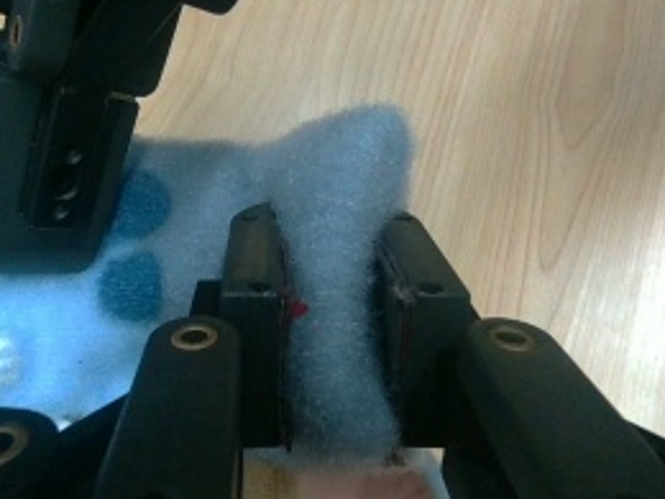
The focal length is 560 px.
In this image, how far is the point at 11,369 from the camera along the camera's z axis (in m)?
0.103

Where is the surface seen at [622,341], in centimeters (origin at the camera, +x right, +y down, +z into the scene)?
(11.2, 3.6, 23.1)

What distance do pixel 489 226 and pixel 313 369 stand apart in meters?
0.194

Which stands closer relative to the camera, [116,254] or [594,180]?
[116,254]

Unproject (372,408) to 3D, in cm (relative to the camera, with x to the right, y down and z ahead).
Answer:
(0.5, 2.1, 7.5)

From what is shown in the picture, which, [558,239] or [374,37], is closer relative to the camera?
[558,239]

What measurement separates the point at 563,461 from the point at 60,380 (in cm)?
9.3

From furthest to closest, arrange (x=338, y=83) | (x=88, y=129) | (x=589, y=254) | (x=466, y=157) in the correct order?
1. (x=338, y=83)
2. (x=466, y=157)
3. (x=589, y=254)
4. (x=88, y=129)

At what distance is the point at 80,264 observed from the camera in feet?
0.341

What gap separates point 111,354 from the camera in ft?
0.359

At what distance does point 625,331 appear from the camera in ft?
0.762

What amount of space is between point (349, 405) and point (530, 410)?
0.078ft

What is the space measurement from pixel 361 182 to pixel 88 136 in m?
0.046

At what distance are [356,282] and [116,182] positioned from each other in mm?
48

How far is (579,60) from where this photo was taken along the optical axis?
0.276m

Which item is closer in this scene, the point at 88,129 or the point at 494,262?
the point at 88,129

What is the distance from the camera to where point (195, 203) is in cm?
9.6

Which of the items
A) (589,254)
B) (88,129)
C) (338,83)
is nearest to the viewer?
(88,129)

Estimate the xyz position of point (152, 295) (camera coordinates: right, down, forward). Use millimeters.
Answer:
(-32, 8, 95)

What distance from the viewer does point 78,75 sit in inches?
3.18

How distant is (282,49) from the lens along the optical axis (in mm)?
309

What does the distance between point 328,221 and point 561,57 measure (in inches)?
9.35

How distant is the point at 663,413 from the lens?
221 millimetres
